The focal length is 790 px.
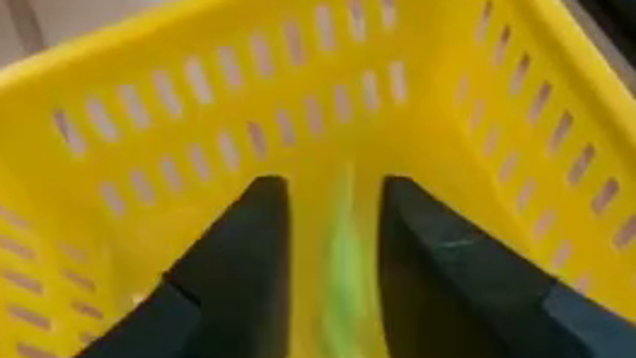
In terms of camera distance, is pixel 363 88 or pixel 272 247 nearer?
pixel 272 247

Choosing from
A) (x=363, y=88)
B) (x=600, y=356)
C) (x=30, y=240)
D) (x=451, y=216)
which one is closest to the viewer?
(x=600, y=356)

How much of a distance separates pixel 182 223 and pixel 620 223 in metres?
0.094

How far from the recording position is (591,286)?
157 mm

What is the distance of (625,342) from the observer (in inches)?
2.70

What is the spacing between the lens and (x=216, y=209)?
0.185 m

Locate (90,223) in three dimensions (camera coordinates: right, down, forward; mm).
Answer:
(-50, 10, 171)

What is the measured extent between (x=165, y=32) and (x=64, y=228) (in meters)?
0.048

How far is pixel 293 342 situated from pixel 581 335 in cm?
11.0

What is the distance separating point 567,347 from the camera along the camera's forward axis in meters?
0.067

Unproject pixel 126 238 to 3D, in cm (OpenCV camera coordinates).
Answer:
(-4.4, 1.3, 18.0)

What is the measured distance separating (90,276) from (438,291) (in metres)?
0.100

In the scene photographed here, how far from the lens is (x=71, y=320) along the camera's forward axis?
0.148 meters

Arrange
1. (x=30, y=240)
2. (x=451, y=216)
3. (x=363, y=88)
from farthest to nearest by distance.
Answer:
1. (x=363, y=88)
2. (x=30, y=240)
3. (x=451, y=216)

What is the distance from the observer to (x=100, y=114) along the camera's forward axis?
0.507 ft

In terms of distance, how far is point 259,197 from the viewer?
99mm

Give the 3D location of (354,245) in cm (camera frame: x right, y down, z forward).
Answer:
(0.8, 1.4, 17.9)

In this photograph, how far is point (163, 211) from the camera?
0.593ft

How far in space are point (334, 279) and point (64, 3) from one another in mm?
115

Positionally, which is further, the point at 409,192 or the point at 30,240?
the point at 30,240

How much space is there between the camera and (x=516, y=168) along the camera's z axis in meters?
0.166

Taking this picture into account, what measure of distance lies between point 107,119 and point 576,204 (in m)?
0.092
